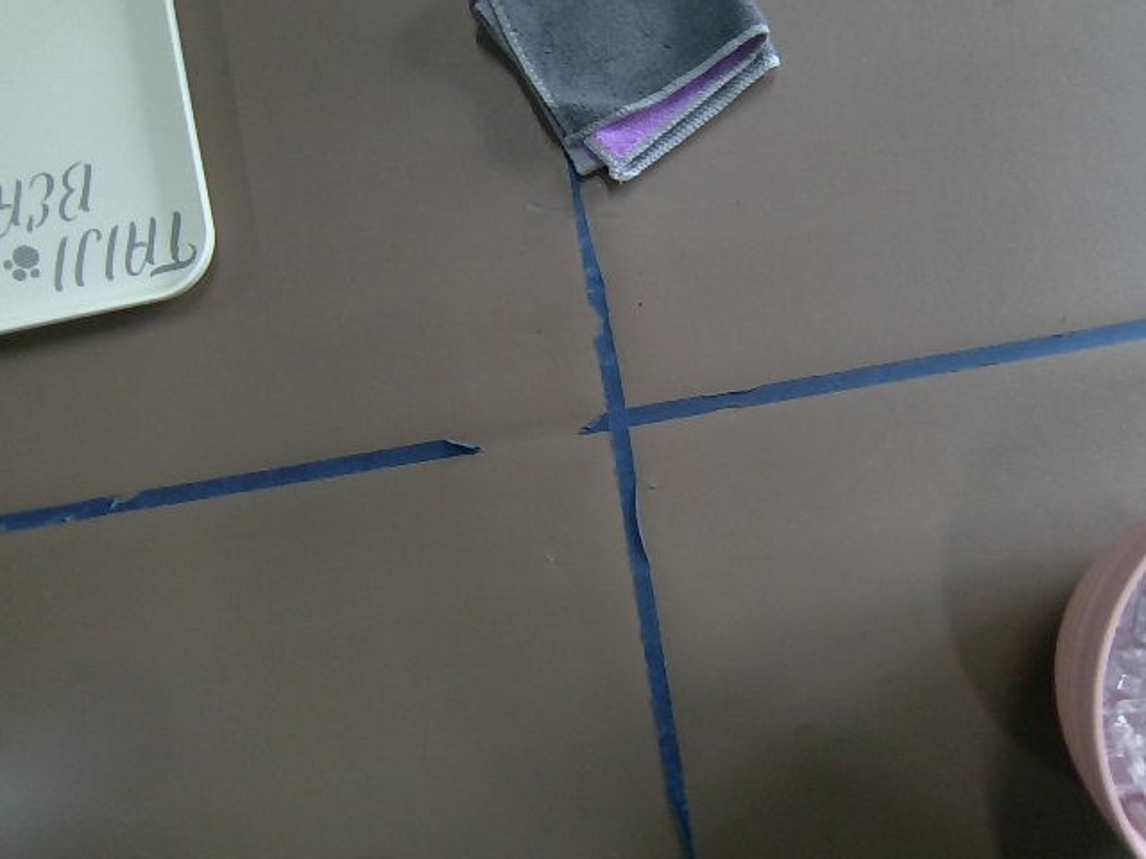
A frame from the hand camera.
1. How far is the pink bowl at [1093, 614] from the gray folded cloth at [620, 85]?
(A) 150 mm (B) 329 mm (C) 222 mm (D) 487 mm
(B) 329 mm
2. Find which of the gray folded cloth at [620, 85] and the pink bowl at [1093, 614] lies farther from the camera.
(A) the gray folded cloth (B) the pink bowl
(A) the gray folded cloth
